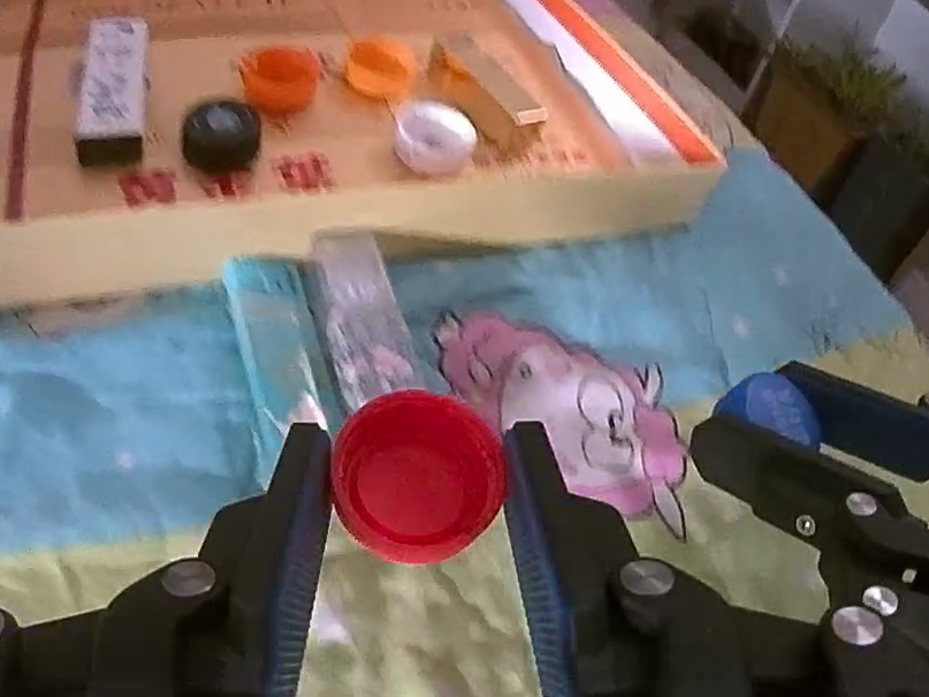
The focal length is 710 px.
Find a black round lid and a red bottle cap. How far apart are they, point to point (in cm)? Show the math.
Black round lid: pixel (220, 134), depth ≈ 23.6 cm
Red bottle cap: pixel (418, 466), depth ≈ 12.2 cm
Gap across the image ≈ 10.6 cm
Depth gap = 23.6 - 12.2 = 11.4 cm
Total distance = √(gap across the image² + depth gap²) = √(10.6² + 11.4²) = 15.6 cm
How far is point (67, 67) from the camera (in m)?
0.259
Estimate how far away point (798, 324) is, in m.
0.259
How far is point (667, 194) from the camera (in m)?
0.260
